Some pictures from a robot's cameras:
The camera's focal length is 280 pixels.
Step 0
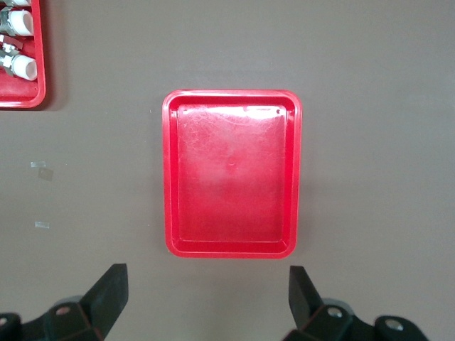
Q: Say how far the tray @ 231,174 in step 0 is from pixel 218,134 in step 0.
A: about 85 millimetres
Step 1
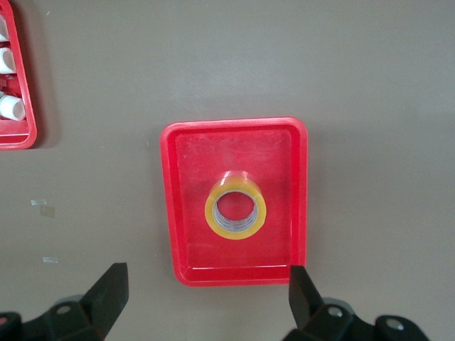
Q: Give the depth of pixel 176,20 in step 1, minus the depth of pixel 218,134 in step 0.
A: -78 millimetres
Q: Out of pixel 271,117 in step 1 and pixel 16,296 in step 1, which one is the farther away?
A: pixel 16,296 in step 1
